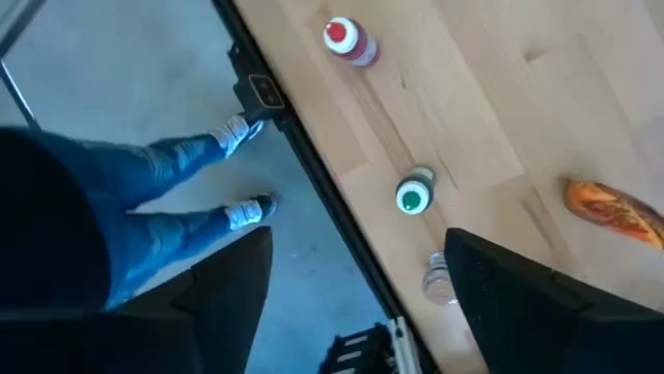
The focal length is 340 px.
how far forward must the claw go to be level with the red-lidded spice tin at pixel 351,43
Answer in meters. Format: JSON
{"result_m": 0.218}
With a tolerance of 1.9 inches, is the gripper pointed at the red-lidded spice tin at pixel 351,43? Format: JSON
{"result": false}
